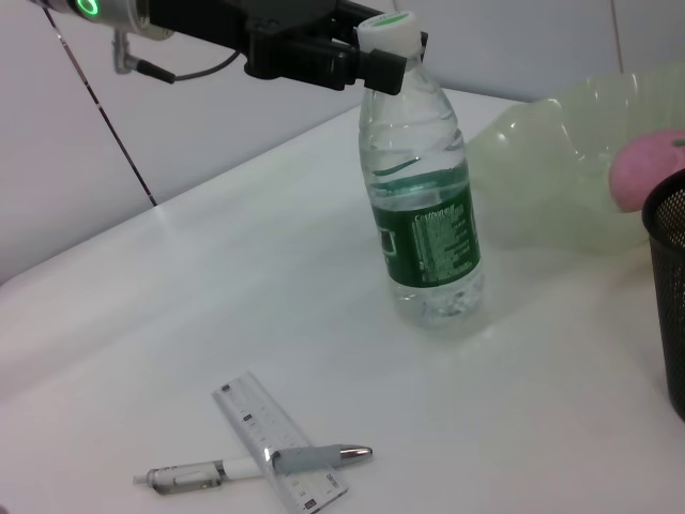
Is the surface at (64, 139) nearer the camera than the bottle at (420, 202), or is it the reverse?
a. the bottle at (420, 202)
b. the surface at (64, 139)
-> a.
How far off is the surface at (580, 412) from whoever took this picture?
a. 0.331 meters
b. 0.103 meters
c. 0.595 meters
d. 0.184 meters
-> a.
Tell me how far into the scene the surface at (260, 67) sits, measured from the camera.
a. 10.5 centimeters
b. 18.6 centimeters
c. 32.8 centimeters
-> c.
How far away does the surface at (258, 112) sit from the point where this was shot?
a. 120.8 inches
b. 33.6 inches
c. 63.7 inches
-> b.
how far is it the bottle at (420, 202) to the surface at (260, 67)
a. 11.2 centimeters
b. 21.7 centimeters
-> a.
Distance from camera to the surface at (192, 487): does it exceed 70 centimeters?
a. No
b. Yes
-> a.
